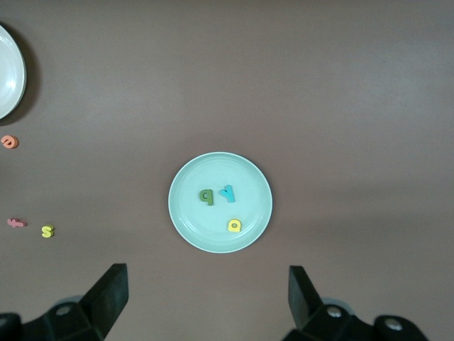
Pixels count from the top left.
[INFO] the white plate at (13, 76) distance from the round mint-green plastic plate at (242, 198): 495 millimetres.
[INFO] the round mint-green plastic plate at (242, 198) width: 199 millimetres.
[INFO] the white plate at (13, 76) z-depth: 516 millimetres.
